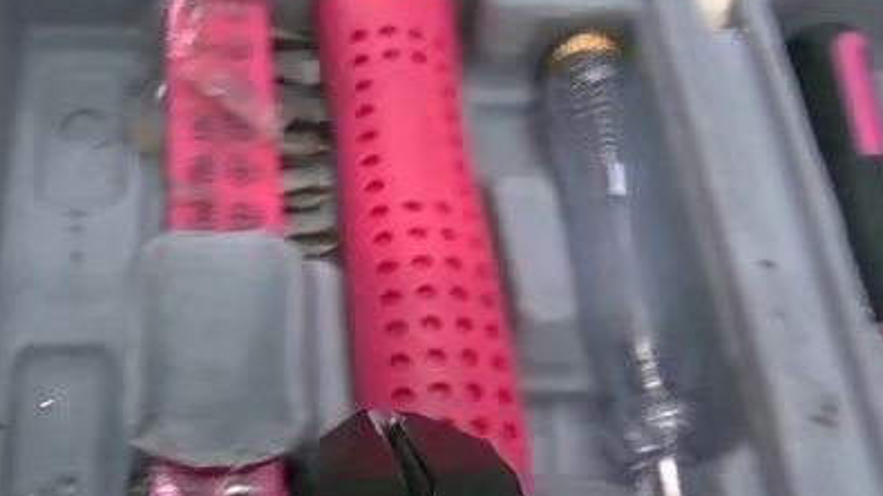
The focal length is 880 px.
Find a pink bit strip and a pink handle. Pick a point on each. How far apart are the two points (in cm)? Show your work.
Pink bit strip: pixel (209, 121), depth ≈ 12.8 cm
Pink handle: pixel (414, 188), depth ≈ 12.5 cm
Difference in the image plane ≈ 3.2 cm
Depth difference = 12.8 − 12.5 = 0.3 cm
Distance = √(difference in the image plane² + depth difference²) = √(3.2² + 0.3²) = 3.2 cm
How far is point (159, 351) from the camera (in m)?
0.112
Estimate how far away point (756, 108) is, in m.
0.137
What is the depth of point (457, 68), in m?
0.147
